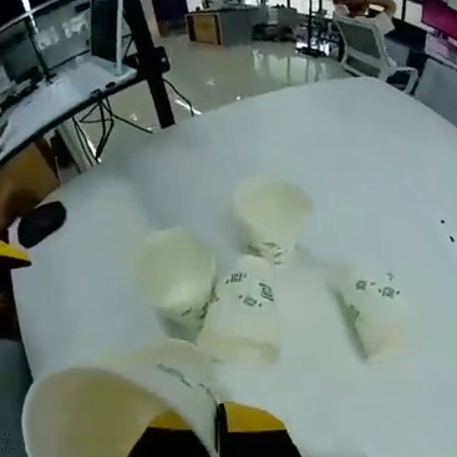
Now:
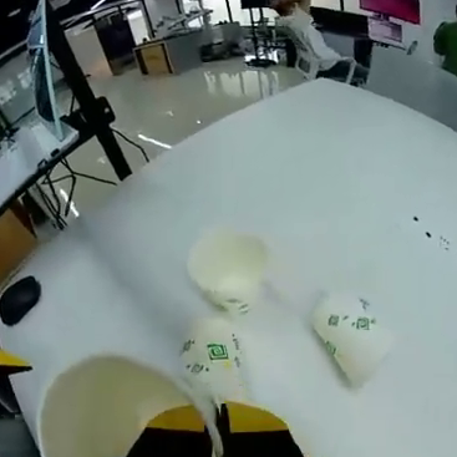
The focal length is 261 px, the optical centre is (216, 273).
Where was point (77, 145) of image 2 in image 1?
[131, 83]
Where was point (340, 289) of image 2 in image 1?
[366, 264]
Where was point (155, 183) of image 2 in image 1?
[201, 132]
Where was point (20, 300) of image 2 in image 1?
[41, 224]
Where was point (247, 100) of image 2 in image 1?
[292, 83]
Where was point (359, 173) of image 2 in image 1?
[396, 168]
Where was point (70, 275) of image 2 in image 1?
[100, 205]
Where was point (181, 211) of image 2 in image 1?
[223, 163]
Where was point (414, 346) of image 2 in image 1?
[424, 335]
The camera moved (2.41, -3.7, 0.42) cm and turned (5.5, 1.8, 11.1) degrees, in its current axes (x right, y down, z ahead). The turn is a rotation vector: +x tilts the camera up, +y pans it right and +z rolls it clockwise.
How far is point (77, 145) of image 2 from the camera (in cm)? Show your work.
Match in image 1: (131, 83)
Lens distortion: too large to triangulate
Depth: about 33.0 cm
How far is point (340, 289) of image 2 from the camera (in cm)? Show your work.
Match in image 1: (366, 264)
Lens distortion: too large to triangulate
Depth: about 28.2 cm
